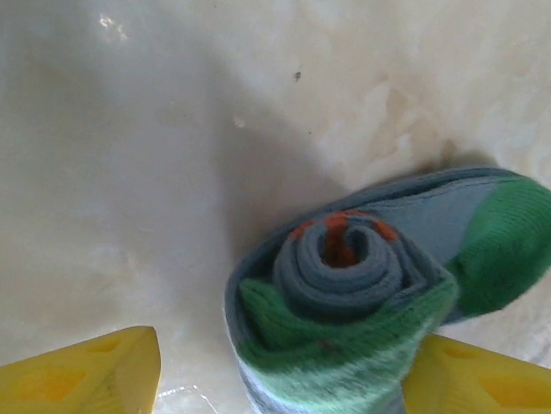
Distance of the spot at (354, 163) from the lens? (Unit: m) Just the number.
0.118
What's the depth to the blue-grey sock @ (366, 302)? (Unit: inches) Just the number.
3.4
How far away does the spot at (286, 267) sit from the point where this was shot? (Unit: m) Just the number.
0.093
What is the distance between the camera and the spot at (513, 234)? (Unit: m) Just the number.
0.138
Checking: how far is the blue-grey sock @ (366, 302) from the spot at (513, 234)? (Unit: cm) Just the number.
8.2
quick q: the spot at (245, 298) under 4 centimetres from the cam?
No
